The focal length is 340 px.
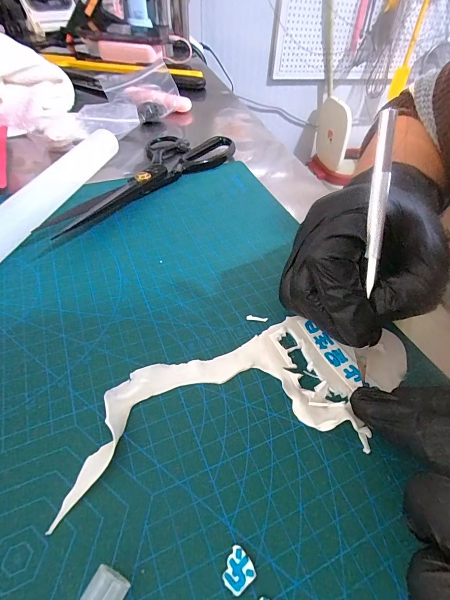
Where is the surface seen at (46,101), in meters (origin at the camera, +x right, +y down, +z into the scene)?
(-0.207, -0.232, 0.399)

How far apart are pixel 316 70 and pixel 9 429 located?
48.83 inches

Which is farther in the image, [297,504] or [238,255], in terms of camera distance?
[238,255]

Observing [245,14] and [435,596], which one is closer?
[435,596]

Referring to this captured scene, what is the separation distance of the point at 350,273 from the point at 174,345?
0.11m

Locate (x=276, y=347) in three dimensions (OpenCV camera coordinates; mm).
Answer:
(31, 28, 198)

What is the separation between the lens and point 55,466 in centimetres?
15.4

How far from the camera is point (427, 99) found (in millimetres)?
295

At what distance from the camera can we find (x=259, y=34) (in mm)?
1035

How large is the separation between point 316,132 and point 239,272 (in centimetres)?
114.3

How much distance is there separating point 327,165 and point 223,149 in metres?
0.92

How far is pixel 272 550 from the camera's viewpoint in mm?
134

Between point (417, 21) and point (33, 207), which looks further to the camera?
point (417, 21)

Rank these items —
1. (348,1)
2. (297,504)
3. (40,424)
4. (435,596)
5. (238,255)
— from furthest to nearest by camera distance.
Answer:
(348,1)
(238,255)
(40,424)
(297,504)
(435,596)

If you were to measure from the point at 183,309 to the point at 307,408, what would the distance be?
96 mm

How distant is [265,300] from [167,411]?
9.4 cm

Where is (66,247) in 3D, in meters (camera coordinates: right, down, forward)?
(-0.115, -0.039, 0.252)

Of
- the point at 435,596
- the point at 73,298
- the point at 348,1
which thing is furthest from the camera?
the point at 348,1

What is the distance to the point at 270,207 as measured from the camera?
0.960ft

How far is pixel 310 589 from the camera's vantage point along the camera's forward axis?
12.7 centimetres

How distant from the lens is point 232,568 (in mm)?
129

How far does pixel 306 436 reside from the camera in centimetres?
16.5

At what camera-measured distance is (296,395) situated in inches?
6.95
